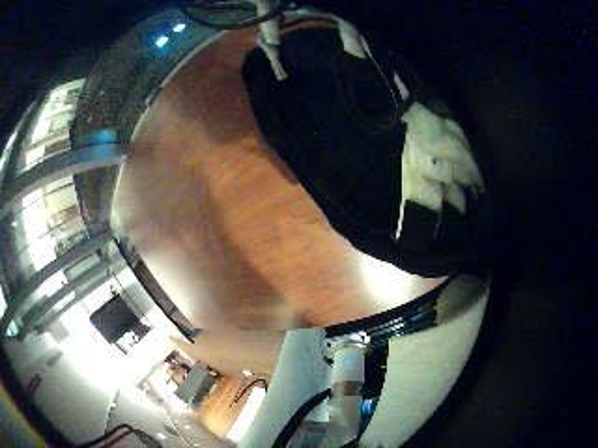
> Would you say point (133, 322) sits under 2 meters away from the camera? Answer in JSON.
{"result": false}
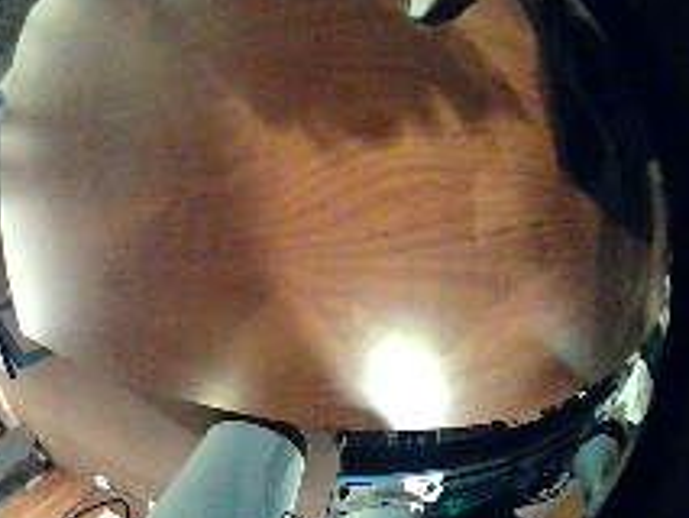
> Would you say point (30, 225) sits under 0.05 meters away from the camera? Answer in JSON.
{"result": false}
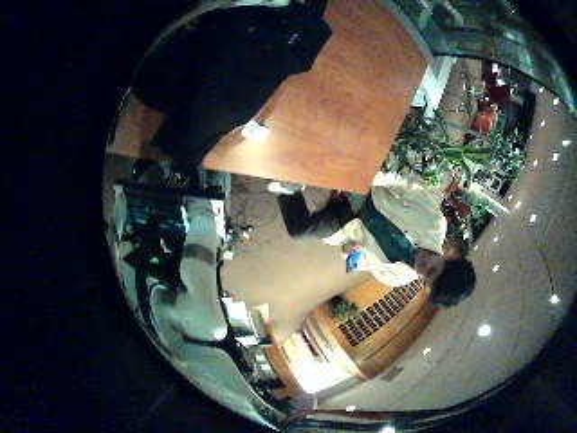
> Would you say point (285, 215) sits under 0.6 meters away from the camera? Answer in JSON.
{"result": false}
